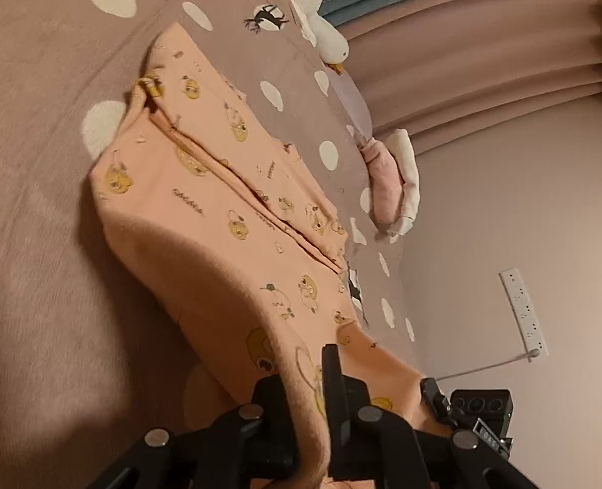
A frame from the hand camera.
Which has more distance from the camera: pixel column 174, row 120 or pixel column 304, row 15?
A) pixel column 174, row 120
B) pixel column 304, row 15
=> B
Could you estimate how far pixel column 111, row 237 is from the camera?
A) 57mm
B) 125mm
=> B
Is the separation between pixel column 313, row 101 and the camera under 1000mm?
A) No
B) Yes
=> B
Not the pixel distance, the real one: how far is pixel column 304, row 15 from pixel column 174, row 120?
A) 738mm
B) 1473mm
C) 2080mm
D) 1043mm
=> A
If you stretched a string from pixel column 313, row 101 straight to pixel column 111, row 237, how long would it be?
A) 176mm
B) 568mm
C) 316mm
=> B
